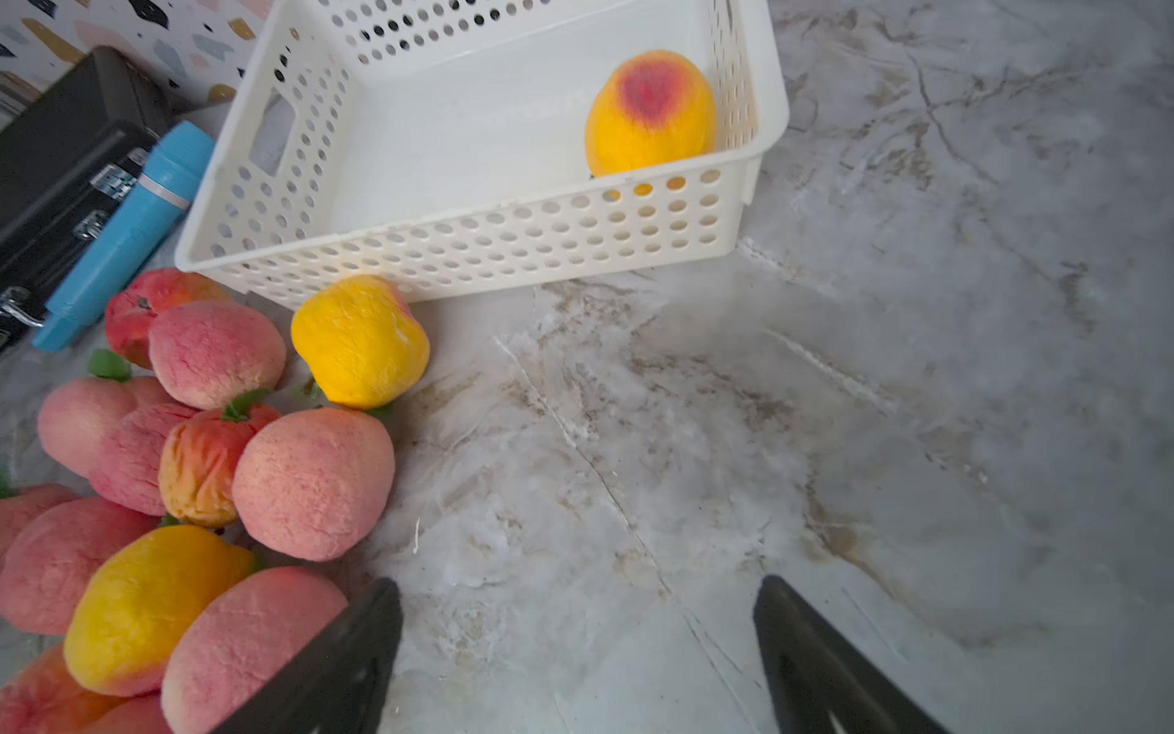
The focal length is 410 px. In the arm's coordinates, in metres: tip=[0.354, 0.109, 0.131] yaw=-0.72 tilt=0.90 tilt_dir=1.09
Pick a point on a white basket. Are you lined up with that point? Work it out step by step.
White basket: at (430, 185)
Going straight down, the gripper lands at: (649, 576)
Error right in the image ≈ -0.154 m
Error up in the image ≈ 0.256 m
Image right, in the arm's axes = (cos(yaw), sin(yaw)) = (cos(-0.72), sin(-0.72)) = (0.752, -0.659)
Image up, in the arm's axes = (-sin(yaw), cos(yaw)) = (0.659, 0.752)
Move = error right × image right + error up × image up = -0.154 × (0.752, -0.659) + 0.256 × (0.659, 0.752) = (0.053, 0.294) m
Target = tip + move = (0.354, 0.109) + (0.053, 0.294) = (0.407, 0.403) m
Length of the move = √(0.053² + 0.294²) = 0.299 m
Lined up (within 0.02 m)? 0.299 ≥ 0.02, so no
